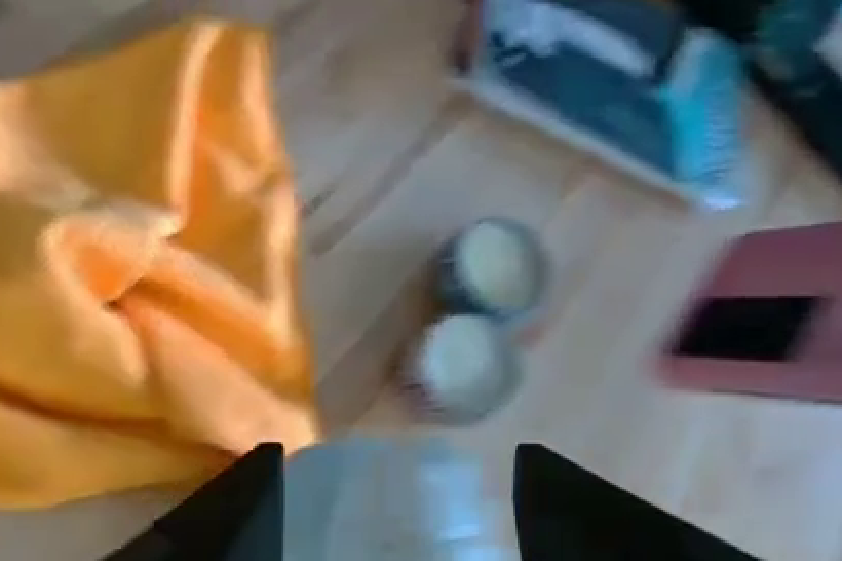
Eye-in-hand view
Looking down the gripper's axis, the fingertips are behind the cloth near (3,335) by 6 inches.
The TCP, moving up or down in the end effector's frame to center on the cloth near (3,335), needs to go 1 inch down.
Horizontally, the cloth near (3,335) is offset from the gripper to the left.
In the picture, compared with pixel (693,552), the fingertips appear higher.
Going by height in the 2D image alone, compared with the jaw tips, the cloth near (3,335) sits higher.
